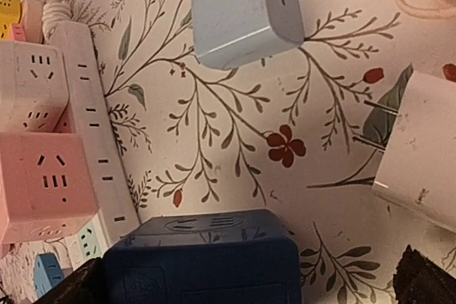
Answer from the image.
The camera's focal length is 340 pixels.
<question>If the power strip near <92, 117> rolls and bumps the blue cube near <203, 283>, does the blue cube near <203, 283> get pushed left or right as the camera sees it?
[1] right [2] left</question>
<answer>[1]</answer>
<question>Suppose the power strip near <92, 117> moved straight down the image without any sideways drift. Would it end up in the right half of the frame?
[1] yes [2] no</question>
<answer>[2]</answer>
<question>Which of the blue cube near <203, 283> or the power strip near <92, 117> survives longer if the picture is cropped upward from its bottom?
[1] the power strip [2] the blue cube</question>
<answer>[1]</answer>
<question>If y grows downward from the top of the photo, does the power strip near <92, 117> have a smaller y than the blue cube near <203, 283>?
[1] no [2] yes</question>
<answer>[2]</answer>
